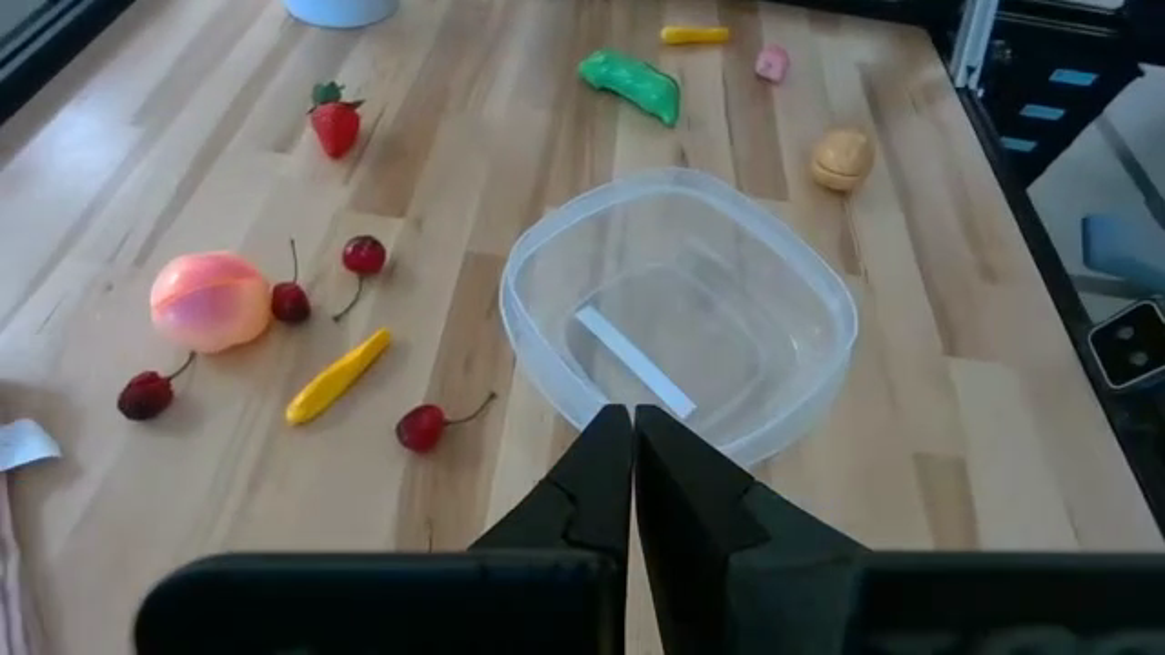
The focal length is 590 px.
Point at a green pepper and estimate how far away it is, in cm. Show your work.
Pixel: (612, 71)
Edges: (588, 58), (677, 105)
Size in pixels = sqrt((677 - 588)**2 + (105 - 58)**2) = 101 px
Real size ~ 8.3 cm
Depth = focal length * real size / size in pixels = 590 * 8.3 / 101 = 48.5 cm
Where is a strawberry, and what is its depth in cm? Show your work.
Pixel: (334, 111)
Edges: (332, 157), (337, 84)
Size in pixels = sqrt((337 - 332)**2 + (157 - 84)**2) = 73 px
Real size ~ 5.0 cm
Depth = focal length * real size / size in pixels = 590 * 5.0 / 73 = 40.4 cm
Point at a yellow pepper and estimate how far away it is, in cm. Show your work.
Pixel: (334, 381)
Edges: (288, 422), (386, 333)
Size in pixels = sqrt((386 - 288)**2 + (422 - 333)**2) = 132 px
Real size ~ 6.7 cm
Depth = focal length * real size / size in pixels = 590 * 6.7 / 132 = 29.9 cm
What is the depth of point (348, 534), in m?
0.28
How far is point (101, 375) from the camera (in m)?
0.30
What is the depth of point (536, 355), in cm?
29.5
